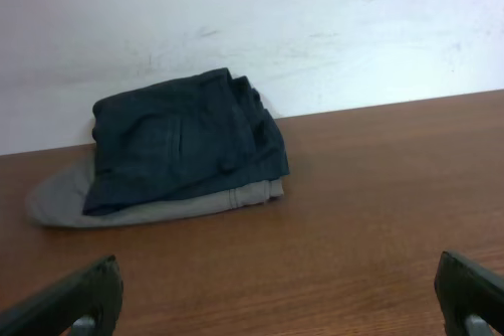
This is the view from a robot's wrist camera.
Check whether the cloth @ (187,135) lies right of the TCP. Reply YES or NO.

NO

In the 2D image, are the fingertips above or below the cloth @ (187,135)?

below

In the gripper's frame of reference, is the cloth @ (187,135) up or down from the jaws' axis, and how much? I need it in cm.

9.9 down

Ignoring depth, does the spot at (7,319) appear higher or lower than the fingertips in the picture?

lower

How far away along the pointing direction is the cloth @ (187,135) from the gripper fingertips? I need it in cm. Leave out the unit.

34.1

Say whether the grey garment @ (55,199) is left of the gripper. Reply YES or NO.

YES

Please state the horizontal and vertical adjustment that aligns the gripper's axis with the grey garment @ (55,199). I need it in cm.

26.9 to the left; 14.5 down

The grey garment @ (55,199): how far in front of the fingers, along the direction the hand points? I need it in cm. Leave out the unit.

25.2

